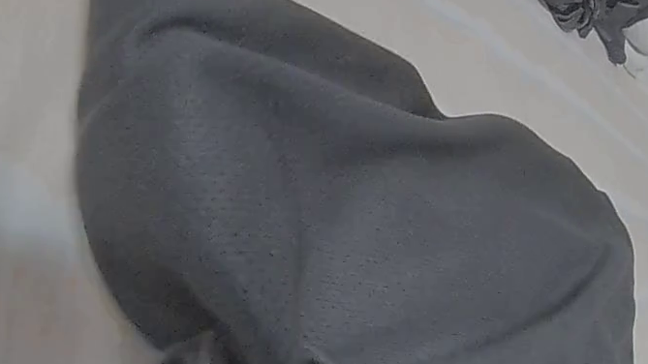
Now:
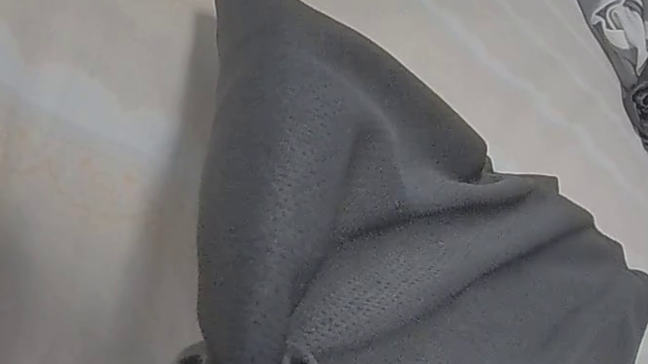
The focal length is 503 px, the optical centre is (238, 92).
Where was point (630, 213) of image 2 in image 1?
[522, 93]
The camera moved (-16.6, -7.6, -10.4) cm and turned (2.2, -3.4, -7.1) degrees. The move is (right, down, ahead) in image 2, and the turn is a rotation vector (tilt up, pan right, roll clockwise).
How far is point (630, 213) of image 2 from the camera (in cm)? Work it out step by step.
Same point in image 1: (522, 93)
Lens distortion: too large to triangulate
Depth by eye ≈ 38.1 cm
